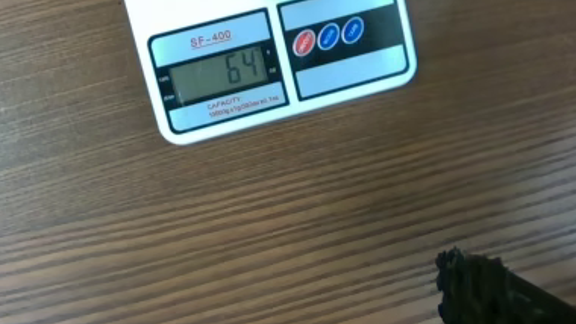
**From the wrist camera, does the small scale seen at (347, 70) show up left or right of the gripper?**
Right

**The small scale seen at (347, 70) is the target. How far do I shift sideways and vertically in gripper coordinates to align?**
2.7 inches right, 1.3 inches down

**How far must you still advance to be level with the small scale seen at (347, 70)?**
About 7.4 inches

